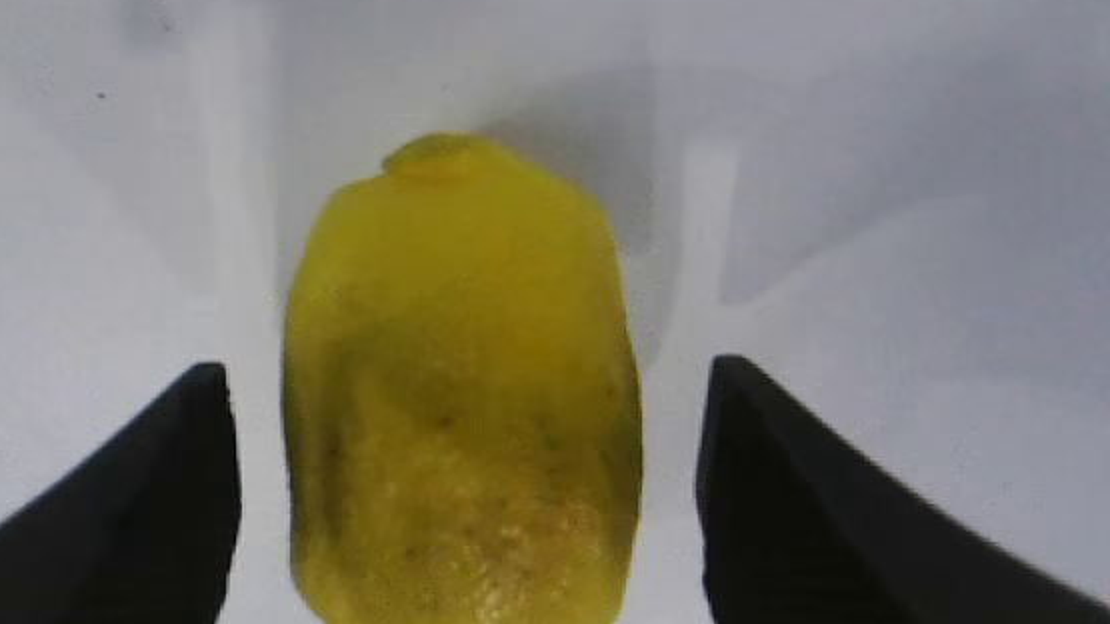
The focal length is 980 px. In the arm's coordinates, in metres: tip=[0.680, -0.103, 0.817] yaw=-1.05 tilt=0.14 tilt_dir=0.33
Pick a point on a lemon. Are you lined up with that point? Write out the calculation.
Lemon: pixel (461, 467)
Spot straight below the gripper: (465, 427)
Offset right in the image ≈ -0.001 m
Offset up in the image ≈ 0.008 m, after correcting for the viewing angle (in raw pixels, the point is below the landing spot)
Image right, in the arm's axes = (cos(yaw), sin(yaw)) = (cos(-1.05), sin(-1.05)) = (0.498, -0.867)
Image up, in the arm's axes = (-sin(yaw), cos(yaw)) = (0.867, 0.498)
Move = offset right · image right + offset up · image up = -0.001 · (0.498, -0.867) + 0.008 · (0.867, 0.498) = (0.006, 0.005) m
New position = tip + move = (0.680, -0.103) + (0.006, 0.005) = (0.686, -0.098) m
Length of the move = √(0.006² + 0.005²) = 0.008 m
Lined up (within 0.02 m)? 0.008 < 0.02, so yes
